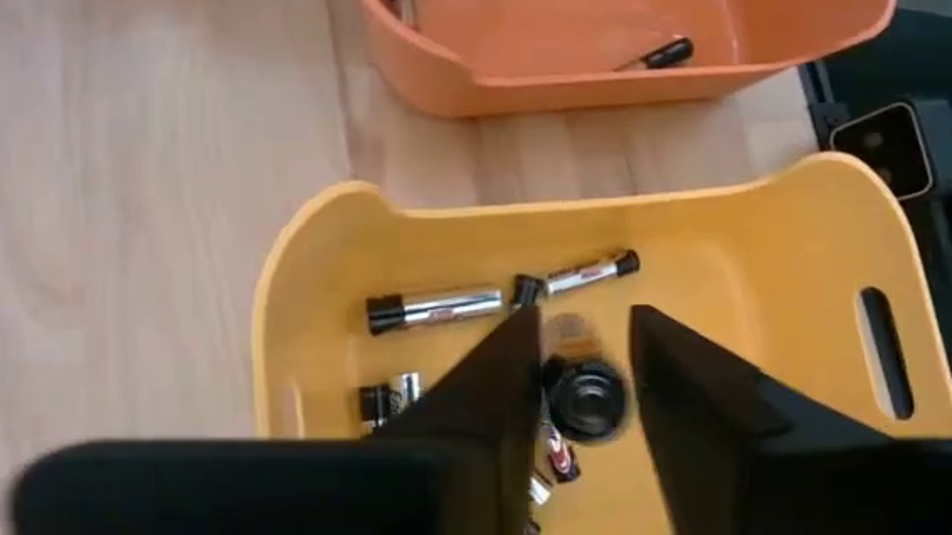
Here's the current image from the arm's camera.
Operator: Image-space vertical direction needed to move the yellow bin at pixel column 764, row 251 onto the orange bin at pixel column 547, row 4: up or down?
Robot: Up.
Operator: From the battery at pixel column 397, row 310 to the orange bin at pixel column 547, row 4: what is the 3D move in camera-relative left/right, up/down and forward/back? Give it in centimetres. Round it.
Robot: Right: 6 centimeters, up: 14 centimeters, forward: 5 centimeters.
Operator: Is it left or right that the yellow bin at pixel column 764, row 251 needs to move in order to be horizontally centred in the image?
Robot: Left.
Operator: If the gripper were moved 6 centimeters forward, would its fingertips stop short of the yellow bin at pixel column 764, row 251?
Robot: Yep.
